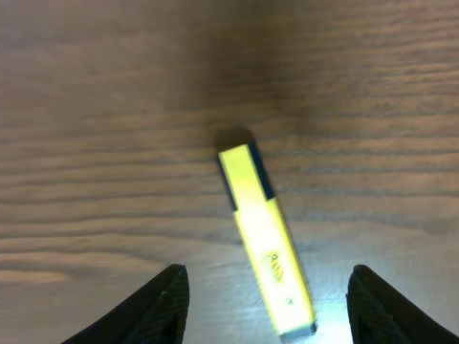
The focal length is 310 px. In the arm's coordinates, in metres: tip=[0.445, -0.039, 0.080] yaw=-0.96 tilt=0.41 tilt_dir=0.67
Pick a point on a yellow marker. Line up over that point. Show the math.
Yellow marker: pixel (257, 214)
Where the gripper would land: (267, 227)
Error right in the picture ≈ -0.006 m
Error up in the picture ≈ 0.008 m
Picture right, in the arm's axes = (cos(yaw), sin(yaw)) = (cos(-0.96), sin(-0.96)) = (0.574, -0.819)
Picture up, in the arm's axes = (-sin(yaw), cos(yaw)) = (0.819, 0.574)
Move = error right · picture right + error up · picture up = -0.006 · (0.574, -0.819) + 0.008 · (0.819, 0.574) = (0.003, 0.010) m
Target = tip + move = (0.445, -0.039) + (0.003, 0.010) = (0.448, -0.029) m
Distance to move = √(0.003² + 0.010²) = 0.010 m
Lined up already (within 0.02 m)? 0.010 < 0.02, so yes
